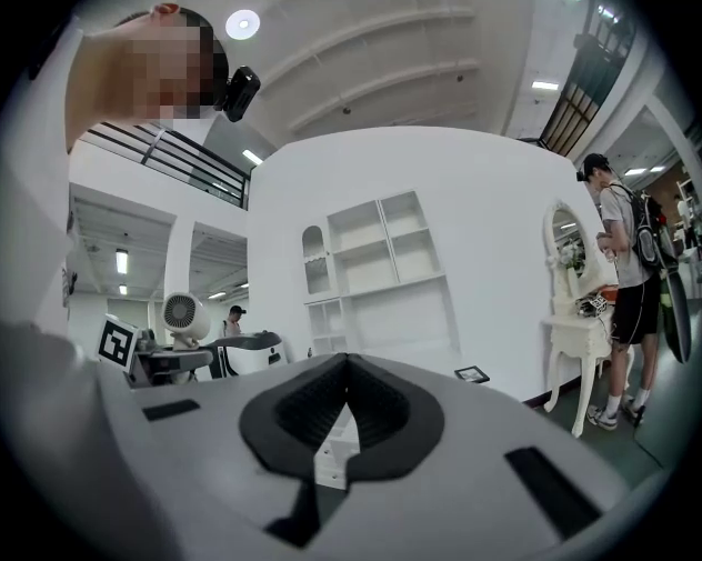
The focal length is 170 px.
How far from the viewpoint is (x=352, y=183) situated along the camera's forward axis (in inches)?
58.39

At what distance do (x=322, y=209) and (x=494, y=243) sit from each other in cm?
154.2

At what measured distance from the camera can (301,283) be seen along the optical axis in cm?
122.7

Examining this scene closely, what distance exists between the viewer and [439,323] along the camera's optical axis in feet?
3.768

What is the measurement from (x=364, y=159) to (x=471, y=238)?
125.2 cm

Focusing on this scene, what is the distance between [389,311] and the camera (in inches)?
50.50

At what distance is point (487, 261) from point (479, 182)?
26.58 inches

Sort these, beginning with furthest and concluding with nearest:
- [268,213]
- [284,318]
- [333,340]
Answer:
1. [268,213]
2. [284,318]
3. [333,340]

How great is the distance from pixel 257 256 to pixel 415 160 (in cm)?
205.1

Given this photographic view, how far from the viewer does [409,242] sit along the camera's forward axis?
1.213 metres

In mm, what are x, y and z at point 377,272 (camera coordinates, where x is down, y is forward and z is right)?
(-62, 1316, 207)

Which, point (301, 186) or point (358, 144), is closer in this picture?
point (358, 144)

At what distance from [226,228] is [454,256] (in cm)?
252.9

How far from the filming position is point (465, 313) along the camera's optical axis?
1.061 m

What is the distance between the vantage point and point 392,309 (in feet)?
4.184

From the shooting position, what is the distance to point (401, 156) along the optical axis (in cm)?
132.9

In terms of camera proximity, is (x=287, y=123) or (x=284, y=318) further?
(x=287, y=123)

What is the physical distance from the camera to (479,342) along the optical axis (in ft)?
3.300

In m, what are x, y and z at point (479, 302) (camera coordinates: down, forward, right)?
(0.165, 1.030, 0.918)

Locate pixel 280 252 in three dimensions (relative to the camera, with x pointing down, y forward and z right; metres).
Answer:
(-0.306, 1.759, -0.783)

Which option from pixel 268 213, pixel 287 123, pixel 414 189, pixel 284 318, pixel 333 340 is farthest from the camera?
pixel 287 123

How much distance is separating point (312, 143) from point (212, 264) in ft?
10.406

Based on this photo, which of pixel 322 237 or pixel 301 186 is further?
pixel 301 186
